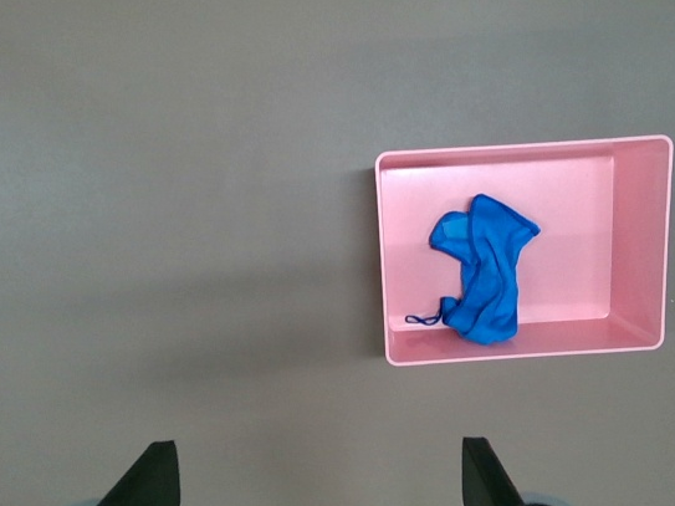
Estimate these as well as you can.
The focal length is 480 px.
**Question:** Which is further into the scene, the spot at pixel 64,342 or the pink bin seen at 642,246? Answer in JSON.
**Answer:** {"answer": "spot at pixel 64,342"}

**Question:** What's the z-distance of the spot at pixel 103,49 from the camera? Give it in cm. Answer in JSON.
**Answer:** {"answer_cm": 61.1}

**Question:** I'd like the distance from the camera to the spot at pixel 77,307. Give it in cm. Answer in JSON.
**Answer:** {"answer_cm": 65.7}

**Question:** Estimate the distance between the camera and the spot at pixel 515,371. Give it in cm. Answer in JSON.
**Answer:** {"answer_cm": 64.5}

